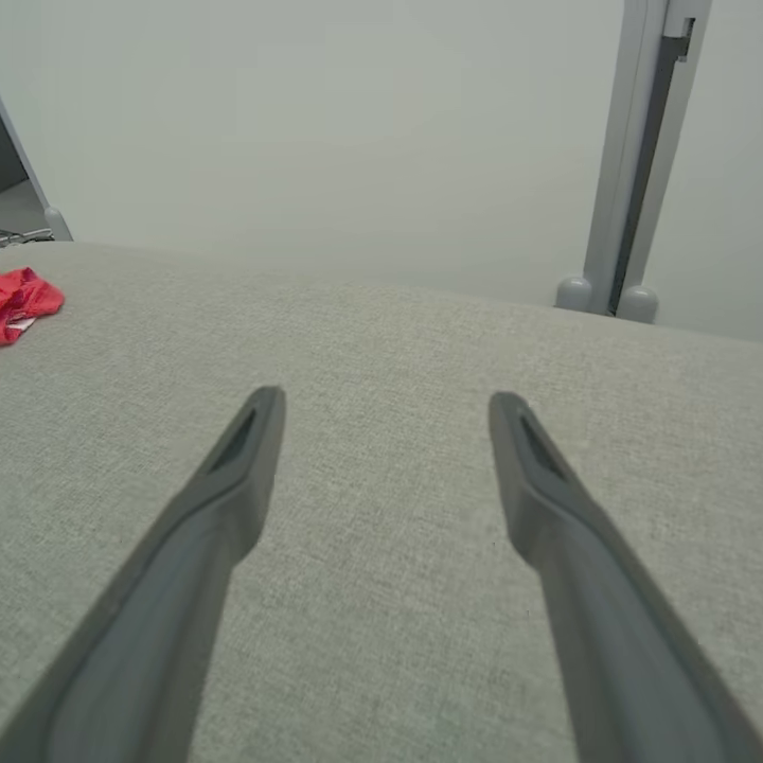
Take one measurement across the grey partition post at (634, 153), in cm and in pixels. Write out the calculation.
Physical span ≈ 6.5 cm
Edges: (604, 146), (671, 162)
Span in the image = √((671 − 604)² + (162 − 146)²) = 69 px
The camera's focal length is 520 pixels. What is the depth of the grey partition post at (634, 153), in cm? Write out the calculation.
Distance from the camera = focal length × physical span / span in the image = 520 × 6.5 / 69 = 49.0 cm
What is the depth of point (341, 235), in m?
0.72
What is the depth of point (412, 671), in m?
0.16
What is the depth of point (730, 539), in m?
0.19
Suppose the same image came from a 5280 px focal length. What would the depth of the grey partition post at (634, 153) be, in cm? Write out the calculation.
Distance from the camera = focal length × physical span / span in the image = 5280 × 6.5 / 69 = 497.4 cm
